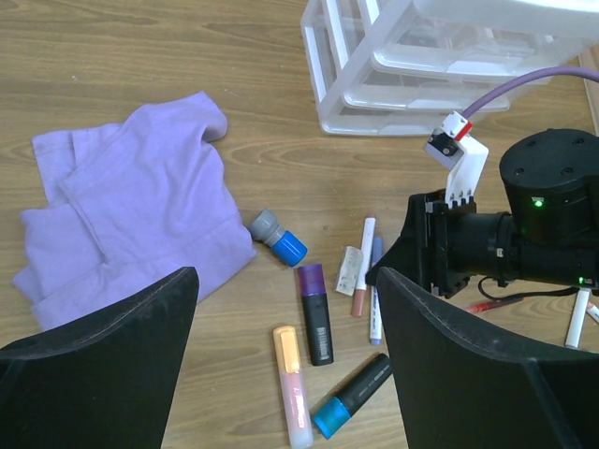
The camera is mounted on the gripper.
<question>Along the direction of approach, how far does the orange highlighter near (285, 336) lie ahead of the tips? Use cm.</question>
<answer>Something like 7.2 cm.</answer>
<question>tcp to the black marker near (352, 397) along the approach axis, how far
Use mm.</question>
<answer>Still 27 mm.</answer>
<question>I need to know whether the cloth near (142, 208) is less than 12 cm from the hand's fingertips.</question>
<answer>no</answer>
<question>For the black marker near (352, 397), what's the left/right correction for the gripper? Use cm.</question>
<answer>Something like 5.8 cm right.</answer>
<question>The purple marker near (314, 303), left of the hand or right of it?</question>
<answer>right</answer>
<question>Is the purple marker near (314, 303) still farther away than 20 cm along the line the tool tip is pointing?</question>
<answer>no</answer>
